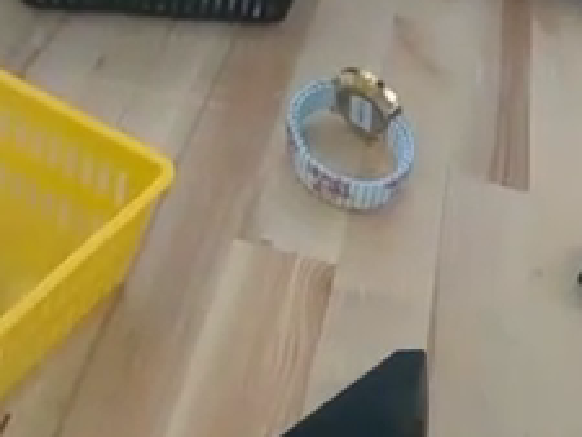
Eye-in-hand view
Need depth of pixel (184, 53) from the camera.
Its depth is about 448mm.
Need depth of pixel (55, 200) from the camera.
Its depth is about 344mm.
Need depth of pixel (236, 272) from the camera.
Its depth is about 358mm.
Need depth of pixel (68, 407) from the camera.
Its depth is about 310mm.
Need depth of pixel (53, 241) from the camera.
Its depth is about 349mm.
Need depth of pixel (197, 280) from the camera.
Its depth is about 353mm.
